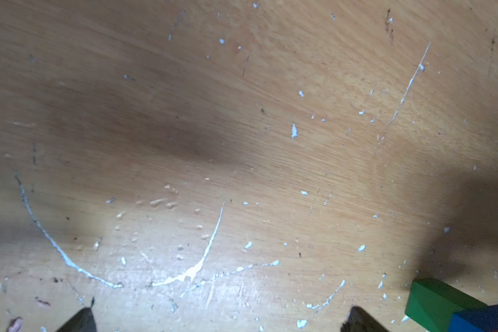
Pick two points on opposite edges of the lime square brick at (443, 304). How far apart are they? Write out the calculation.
True size ≈ 4.1 cm
Opposite edges: (430, 331), (453, 287)
Apparent size = √((453 − 430)² + (331 − 287)²) = 50 px
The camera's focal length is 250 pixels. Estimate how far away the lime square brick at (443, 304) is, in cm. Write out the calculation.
Distance = focal length × true size ÷ apparent size = 250 × 4.1 ÷ 50 = 20.5 cm
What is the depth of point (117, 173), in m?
0.125
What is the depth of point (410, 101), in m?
0.184
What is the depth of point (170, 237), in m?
0.141
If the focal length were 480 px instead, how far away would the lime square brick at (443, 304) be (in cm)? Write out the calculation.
Distance = focal length × true size ÷ apparent size = 480 × 4.1 ÷ 50 = 39.4 cm
